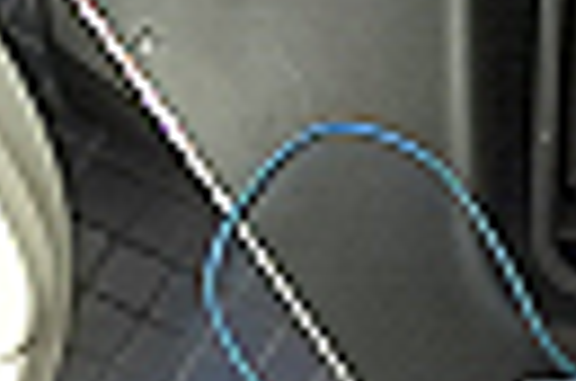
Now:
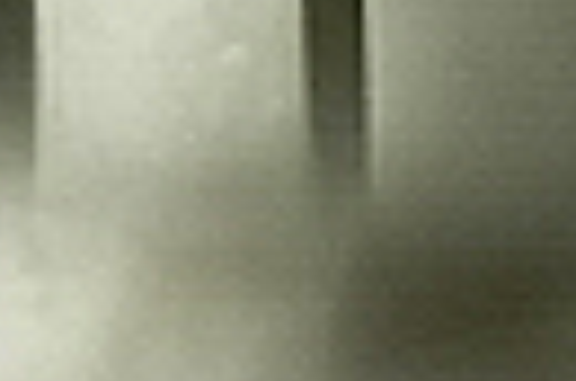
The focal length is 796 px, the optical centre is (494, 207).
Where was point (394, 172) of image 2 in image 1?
out of view
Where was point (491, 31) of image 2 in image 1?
out of view
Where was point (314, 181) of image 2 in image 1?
out of view
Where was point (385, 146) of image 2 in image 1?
out of view
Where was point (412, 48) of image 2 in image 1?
out of view
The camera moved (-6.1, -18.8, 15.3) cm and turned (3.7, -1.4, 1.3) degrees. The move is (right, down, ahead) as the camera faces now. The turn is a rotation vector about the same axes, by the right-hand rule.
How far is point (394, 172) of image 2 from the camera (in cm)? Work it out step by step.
Same point in image 1: out of view, so can't triangulate
Depth by eye ≈ 22.6 cm
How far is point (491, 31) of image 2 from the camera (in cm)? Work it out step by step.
Same point in image 1: out of view, so can't triangulate
Depth by eye ≈ 23.1 cm
